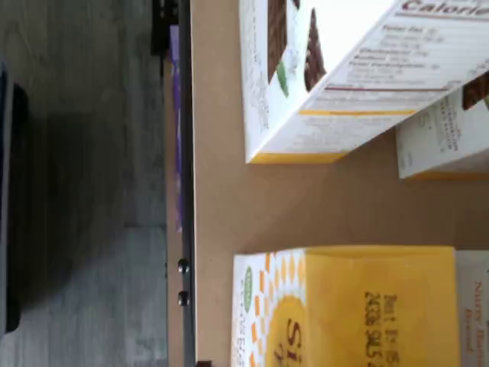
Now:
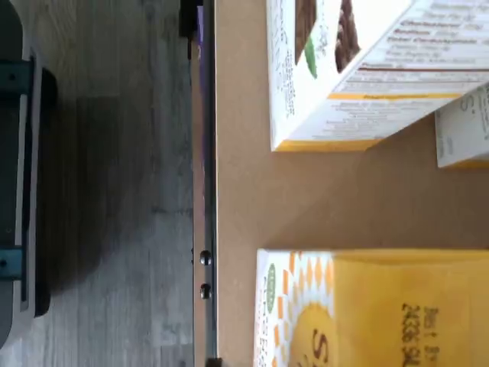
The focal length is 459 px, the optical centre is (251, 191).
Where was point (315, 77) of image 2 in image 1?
[286, 95]
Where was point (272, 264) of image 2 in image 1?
[248, 267]
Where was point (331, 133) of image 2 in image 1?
[301, 146]
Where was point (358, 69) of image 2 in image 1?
[325, 88]
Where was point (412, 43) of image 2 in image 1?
[370, 68]
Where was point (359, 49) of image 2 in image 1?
[325, 72]
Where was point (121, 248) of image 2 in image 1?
[92, 263]
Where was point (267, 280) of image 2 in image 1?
[243, 283]
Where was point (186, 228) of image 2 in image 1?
[159, 242]
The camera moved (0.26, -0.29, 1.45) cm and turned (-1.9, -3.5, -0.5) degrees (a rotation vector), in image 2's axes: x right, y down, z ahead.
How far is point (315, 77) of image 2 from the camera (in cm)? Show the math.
Same point in image 1: (286, 95)
Lens distortion: small
With the camera's turn undone = (286, 95) rotated by (1.9, 3.5, 0.5) degrees = (316, 79)
Parallax in y = 79 - 77 = 2 px, too small to triangulate
Depth ≈ 15.9 cm
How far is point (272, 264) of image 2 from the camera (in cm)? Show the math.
Same point in image 1: (248, 267)
Lens distortion: small
With the camera's turn undone = (248, 267) rotated by (1.9, 3.5, 0.5) degrees = (275, 252)
Parallax in y = 252 - 264 = -12 px
Pixels from centre = 252 - 191 = 61 px
Depth = (focal length * move down - pixels from centre * move ahead) / parallax = (459 * (-0.29) - 61 * 1.45) / (-12) = (-133.11 - 88.45) / (-12) = -221.56 / (-12) = 18.5 cm
